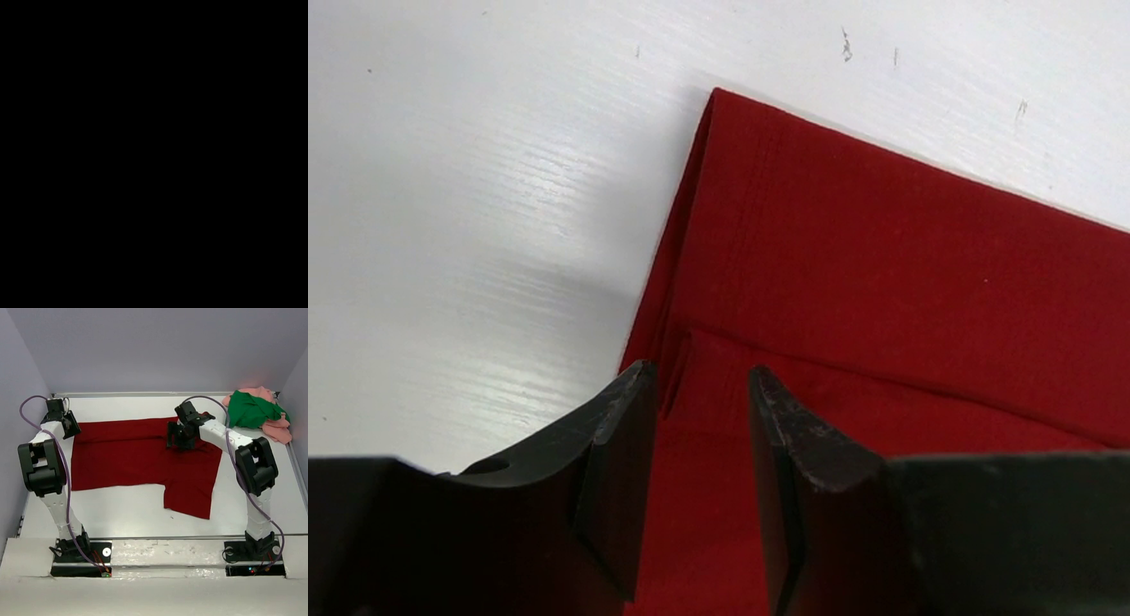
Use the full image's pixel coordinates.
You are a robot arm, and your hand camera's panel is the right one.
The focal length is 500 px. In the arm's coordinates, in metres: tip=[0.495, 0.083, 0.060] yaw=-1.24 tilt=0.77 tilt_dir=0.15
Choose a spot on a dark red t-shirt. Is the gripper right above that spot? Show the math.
Dark red t-shirt: pixel (886, 295)
Where the gripper would land: (691, 348)
Error right in the picture: about 0.077 m
Error up in the picture: about 0.017 m
Picture right, in the arm's axes = (cos(yaw), sin(yaw)) = (cos(-1.24), sin(-1.24)) = (0.325, -0.946)
Picture up, in the arm's axes = (-sin(yaw), cos(yaw)) = (0.946, 0.325)
Move = error right * picture right + error up * picture up = 0.077 * (0.325, -0.946) + 0.017 * (0.946, 0.325) = (0.041, -0.067) m
Target = tip + move = (0.495, 0.083) + (0.041, -0.067) = (0.536, 0.016) m
Length of the move = sqrt(0.041^2 + (-0.067)^2) = 0.079 m
Lined up (within 0.02 m)? 0.079 >= 0.02, so no
